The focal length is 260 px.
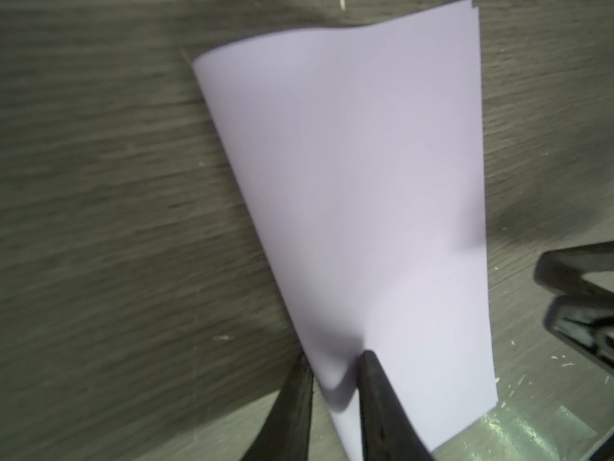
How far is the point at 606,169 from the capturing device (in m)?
0.127

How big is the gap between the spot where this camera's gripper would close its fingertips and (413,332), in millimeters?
40

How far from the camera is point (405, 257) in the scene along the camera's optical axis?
0.315 feet

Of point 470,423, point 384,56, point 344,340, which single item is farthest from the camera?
point 470,423

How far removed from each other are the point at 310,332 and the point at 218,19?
88 mm

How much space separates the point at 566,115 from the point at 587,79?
18 millimetres

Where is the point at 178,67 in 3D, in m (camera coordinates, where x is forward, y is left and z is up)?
(0.062, 0.030, 0.036)

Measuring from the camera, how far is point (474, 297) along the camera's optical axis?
117mm

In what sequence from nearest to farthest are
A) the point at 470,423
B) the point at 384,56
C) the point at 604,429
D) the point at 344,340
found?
the point at 384,56
the point at 344,340
the point at 470,423
the point at 604,429

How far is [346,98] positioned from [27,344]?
99 millimetres

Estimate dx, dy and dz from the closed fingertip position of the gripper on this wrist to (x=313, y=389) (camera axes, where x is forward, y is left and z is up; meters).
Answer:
(0.001, 0.006, -0.007)

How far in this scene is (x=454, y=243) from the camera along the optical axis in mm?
103

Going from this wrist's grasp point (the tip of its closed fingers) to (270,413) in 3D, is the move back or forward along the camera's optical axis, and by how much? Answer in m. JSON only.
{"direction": "back", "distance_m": 0.028}

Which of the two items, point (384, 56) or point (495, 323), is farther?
point (495, 323)

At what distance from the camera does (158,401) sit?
0.280 feet

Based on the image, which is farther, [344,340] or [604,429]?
[604,429]

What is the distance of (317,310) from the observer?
0.090 meters

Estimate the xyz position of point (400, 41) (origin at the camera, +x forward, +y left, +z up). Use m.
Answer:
(0.073, -0.028, 0.053)

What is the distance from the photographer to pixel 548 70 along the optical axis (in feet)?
0.310

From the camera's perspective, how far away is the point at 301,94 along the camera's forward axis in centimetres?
6.8

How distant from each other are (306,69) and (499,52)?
0.076 m

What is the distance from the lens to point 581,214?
0.131m

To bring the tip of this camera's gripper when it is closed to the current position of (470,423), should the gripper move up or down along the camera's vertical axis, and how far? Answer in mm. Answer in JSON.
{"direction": "down", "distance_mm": 63}

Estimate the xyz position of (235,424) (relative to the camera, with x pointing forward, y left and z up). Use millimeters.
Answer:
(97, 24, -64)

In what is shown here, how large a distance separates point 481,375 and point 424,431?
0.043m

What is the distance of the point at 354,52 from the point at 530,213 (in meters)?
0.114

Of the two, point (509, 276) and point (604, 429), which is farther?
point (604, 429)
